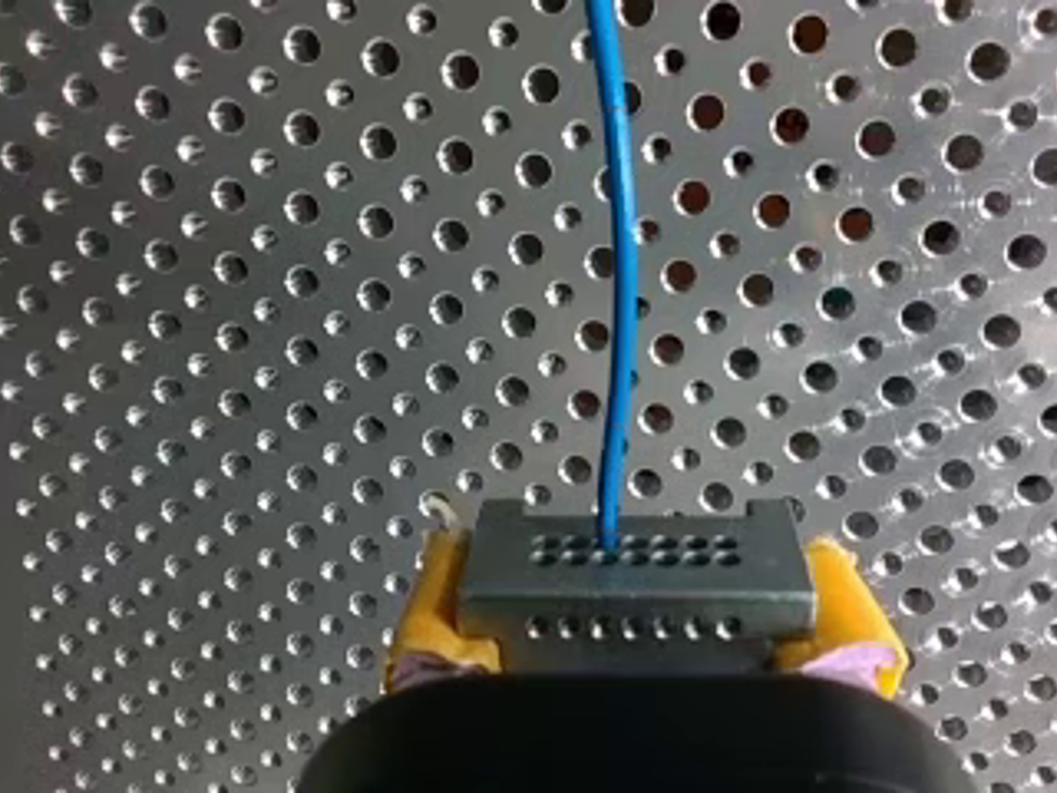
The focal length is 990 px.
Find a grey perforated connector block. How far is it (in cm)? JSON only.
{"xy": [682, 603], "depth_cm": 11.5}
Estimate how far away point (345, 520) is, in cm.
29.8
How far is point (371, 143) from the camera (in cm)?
25.4
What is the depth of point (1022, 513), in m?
0.264
